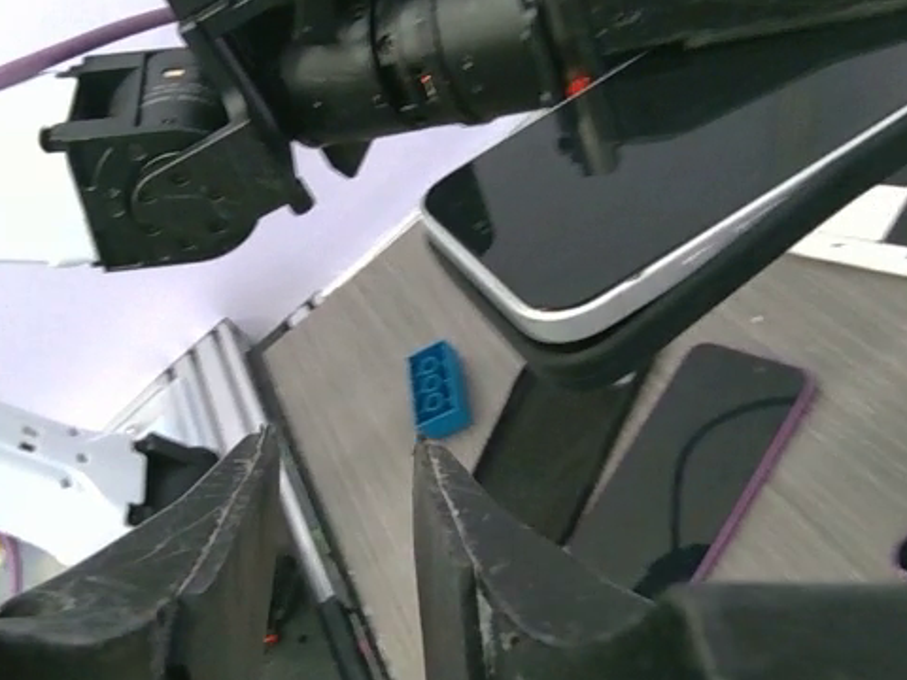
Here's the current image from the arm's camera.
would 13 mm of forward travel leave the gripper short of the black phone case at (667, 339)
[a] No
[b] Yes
[b] Yes
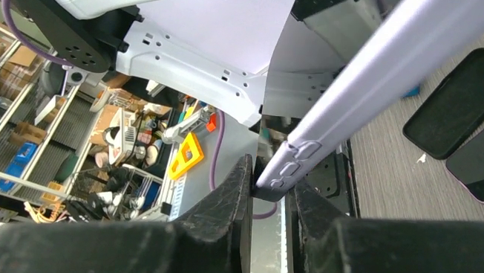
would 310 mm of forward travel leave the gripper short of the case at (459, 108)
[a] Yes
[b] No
[b] No
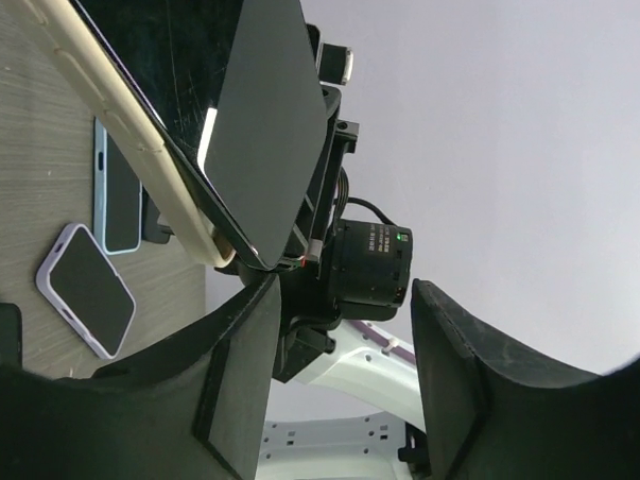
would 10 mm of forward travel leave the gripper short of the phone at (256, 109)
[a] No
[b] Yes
[b] Yes
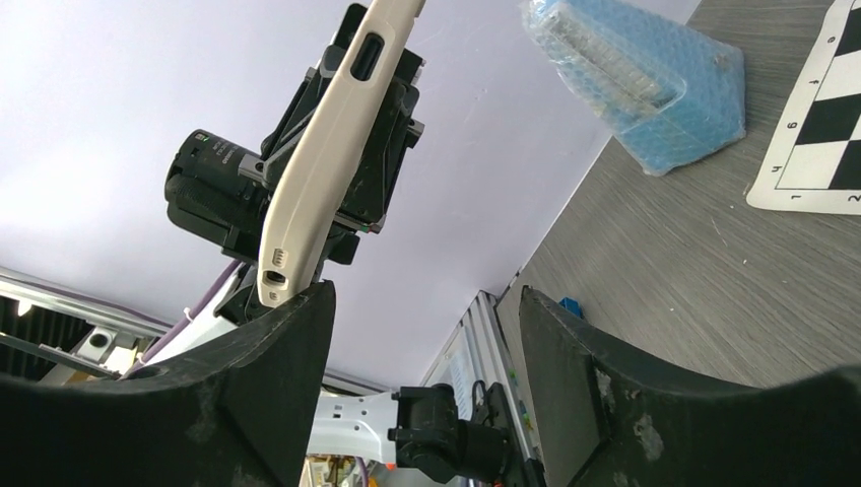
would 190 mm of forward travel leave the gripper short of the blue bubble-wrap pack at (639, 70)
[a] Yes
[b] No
[a] Yes
